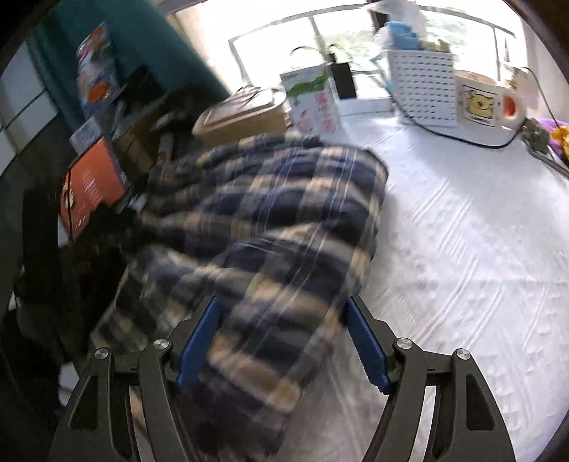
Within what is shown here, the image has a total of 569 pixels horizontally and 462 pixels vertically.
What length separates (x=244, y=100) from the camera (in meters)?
0.33

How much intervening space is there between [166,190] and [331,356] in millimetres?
213

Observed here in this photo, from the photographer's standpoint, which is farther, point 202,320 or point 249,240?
point 249,240

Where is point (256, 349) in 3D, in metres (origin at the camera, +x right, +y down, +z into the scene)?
(-0.013, 0.054, 0.102)

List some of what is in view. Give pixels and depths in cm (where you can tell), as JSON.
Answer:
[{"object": "mug", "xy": [487, 103]}, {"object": "pants", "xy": [270, 220], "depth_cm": 14.7}]

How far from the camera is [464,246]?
0.408 ft

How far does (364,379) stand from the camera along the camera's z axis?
0.346 ft

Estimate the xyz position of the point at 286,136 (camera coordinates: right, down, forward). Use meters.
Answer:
(0.004, -0.096, 0.180)

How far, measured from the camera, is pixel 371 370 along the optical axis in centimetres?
7.2

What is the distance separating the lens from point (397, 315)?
0.12 meters

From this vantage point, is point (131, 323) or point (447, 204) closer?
point (447, 204)

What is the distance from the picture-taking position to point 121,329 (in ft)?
0.57

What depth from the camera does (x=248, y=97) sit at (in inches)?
12.92

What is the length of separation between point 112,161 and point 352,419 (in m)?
0.56

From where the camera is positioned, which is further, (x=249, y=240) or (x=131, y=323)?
(x=131, y=323)

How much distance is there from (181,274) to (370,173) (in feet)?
0.54

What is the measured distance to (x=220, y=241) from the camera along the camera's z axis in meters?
0.16
